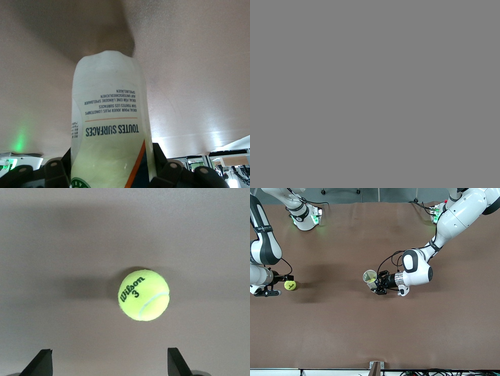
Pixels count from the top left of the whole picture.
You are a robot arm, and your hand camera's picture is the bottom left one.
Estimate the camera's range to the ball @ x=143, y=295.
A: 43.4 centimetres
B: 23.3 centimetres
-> B
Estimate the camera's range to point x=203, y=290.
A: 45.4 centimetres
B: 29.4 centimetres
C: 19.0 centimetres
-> B
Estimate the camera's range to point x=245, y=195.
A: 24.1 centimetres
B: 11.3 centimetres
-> A
